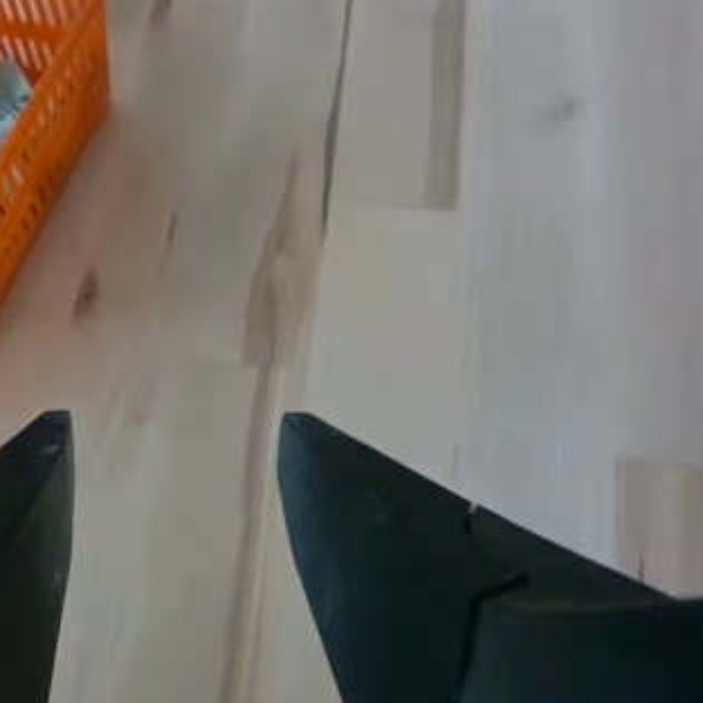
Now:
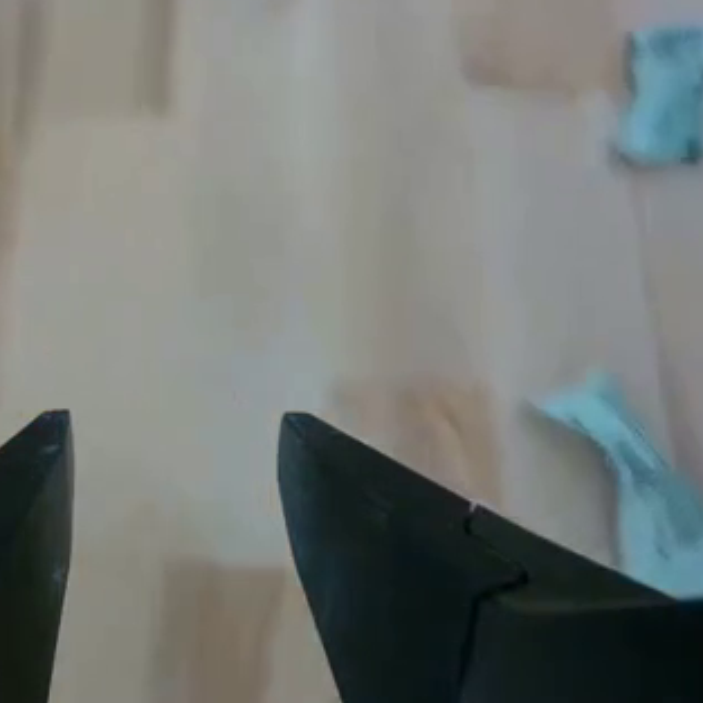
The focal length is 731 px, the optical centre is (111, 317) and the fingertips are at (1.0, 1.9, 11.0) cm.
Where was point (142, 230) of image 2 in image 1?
[430, 308]
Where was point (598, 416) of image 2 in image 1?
out of view
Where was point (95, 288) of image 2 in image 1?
[385, 356]
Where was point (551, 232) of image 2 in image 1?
out of view
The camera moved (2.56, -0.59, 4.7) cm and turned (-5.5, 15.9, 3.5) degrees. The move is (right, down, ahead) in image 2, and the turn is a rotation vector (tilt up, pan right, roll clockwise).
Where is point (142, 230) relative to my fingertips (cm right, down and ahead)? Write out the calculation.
In image 1: (430, 308)
Lens distortion: small
With the camera's turn undone = (430, 308) rotated by (5.5, -15.9, -3.5) degrees = (208, 228)
Disparity in x = 208 - 142 = 66 px
Pixels from centre = 208 - 111 = 97 px
Depth = (focal length · move right - pixels from centre · move ahead) / disparity = (731 · 2.56 - 97 · 4.7) / 66 = (1871.36 - 455.9) / 66 = 1415.46 / 66 = 21.4 cm
Right of the camera = (x - centre x) · depth / focal length = (142 - 111) · 21.4 / 731 = 0.9 cm
Down from the camera = (y - centre y) · depth / focal length = (230 - 317) · 21.4 / 731 = -2.5 cm
Offset = (right, down, depth) - fingertips = (0.9, -2.5, 21.4) - (1.0, 1.9, 11.0) = (-0.1, -4.4, 10.4) cm
Between the fingers? no
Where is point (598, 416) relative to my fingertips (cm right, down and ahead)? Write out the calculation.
In image 1: out of view, so can't triangulate
Estimated depth ≈ 17.4 cm
Right of the camera = (x - centre x) · depth / focal length = (598 - 111) · 17.4 / 731 = 11.6 cm
Down from the camera = (y - centre y) · depth / focal length = (416 - 317) · 17.4 / 731 = 2.4 cm
Offset = (right, down, depth) - fingertips = (11.6, 2.4, 17.4) - (1.0, 1.9, 11.0) = (10.6, 0.5, 6.4) cm
Between the fingers? no
